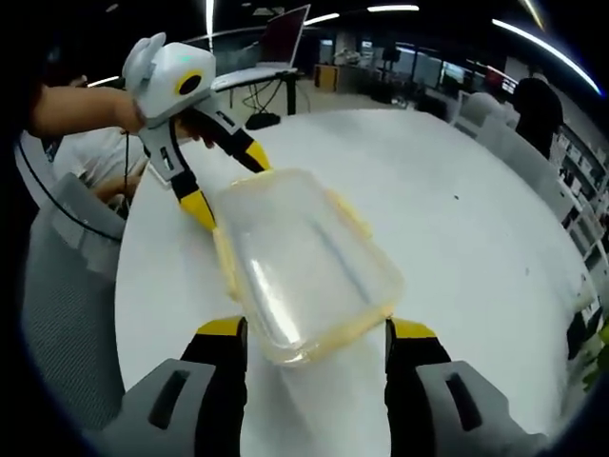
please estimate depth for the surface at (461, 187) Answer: 13.2 in
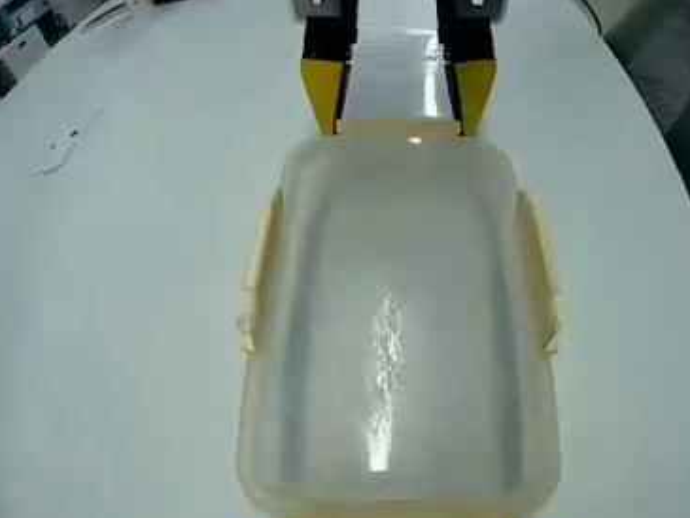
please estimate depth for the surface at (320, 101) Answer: 7.2 in
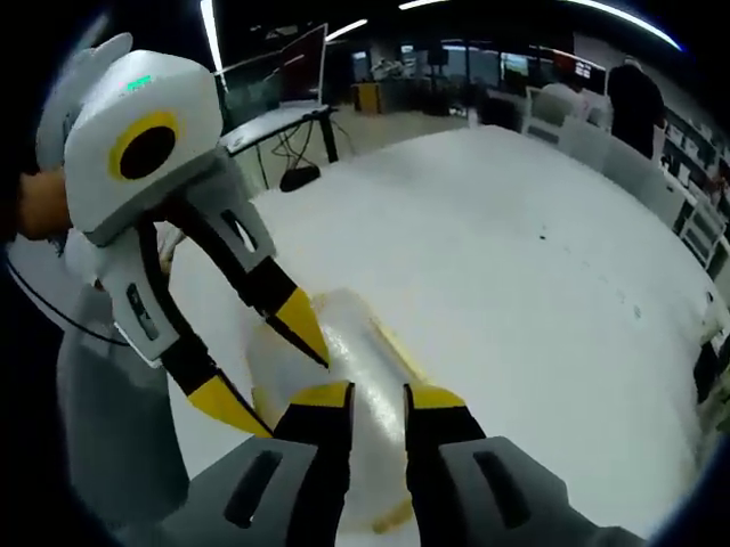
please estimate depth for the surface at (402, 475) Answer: 5.9 in
